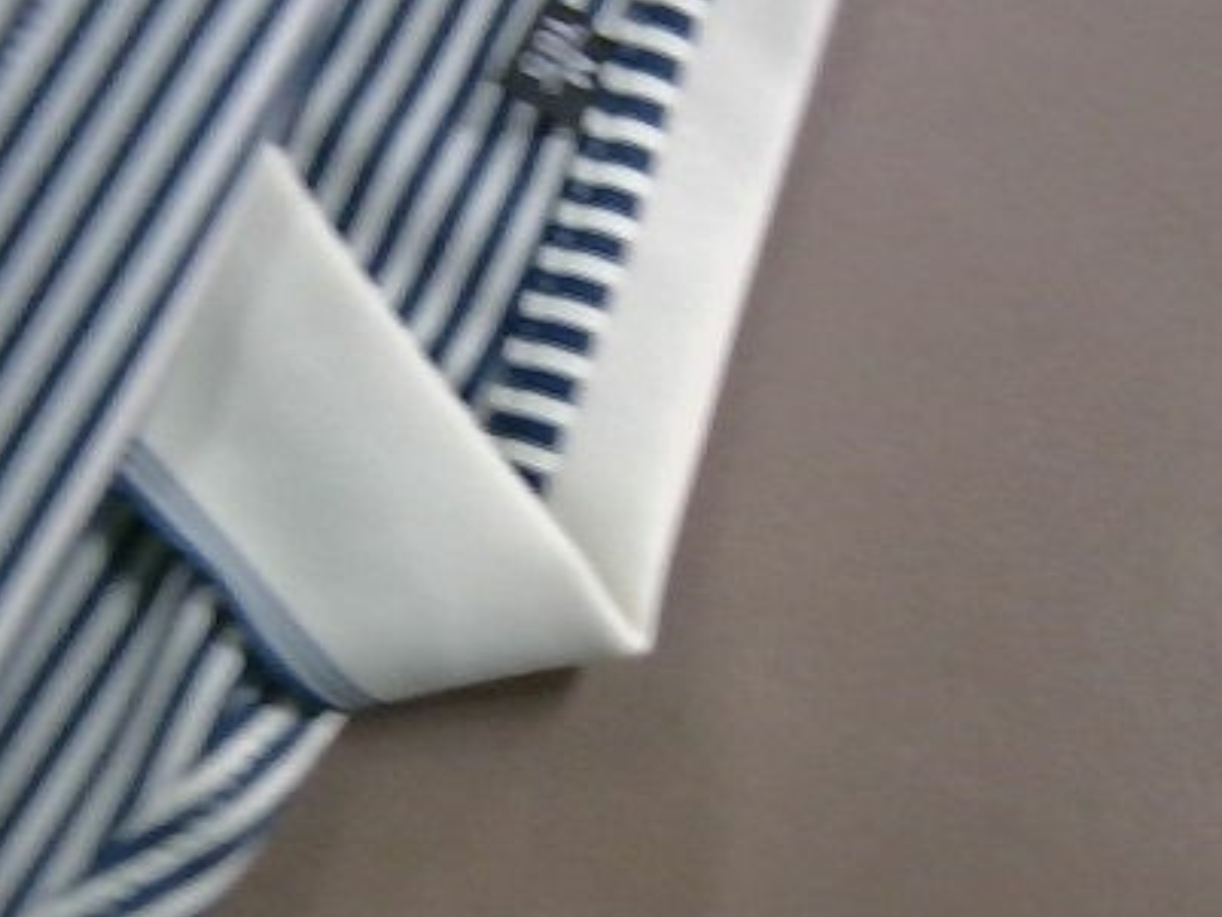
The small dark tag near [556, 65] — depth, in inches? Close to 7.5 in.
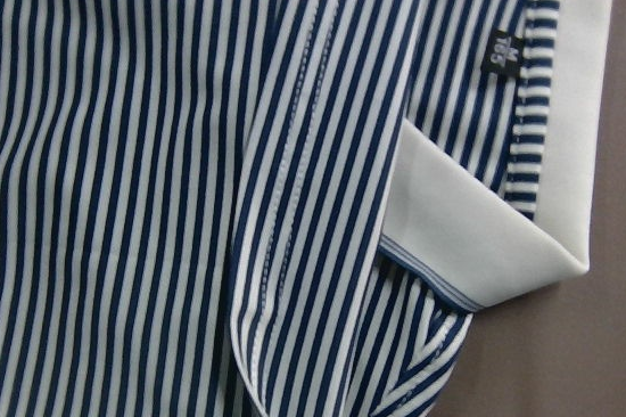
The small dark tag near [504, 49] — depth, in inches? Close to 7.2 in.
